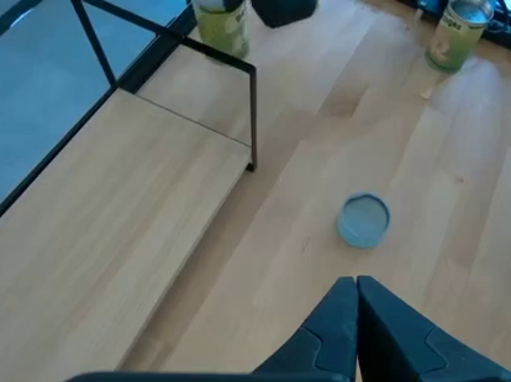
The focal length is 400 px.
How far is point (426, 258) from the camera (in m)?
0.524
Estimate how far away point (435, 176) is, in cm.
57.7
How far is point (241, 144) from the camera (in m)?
0.505
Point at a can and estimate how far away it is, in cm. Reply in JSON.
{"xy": [465, 19], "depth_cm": 57.8}
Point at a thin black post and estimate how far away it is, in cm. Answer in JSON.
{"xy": [98, 47], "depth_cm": 45.3}
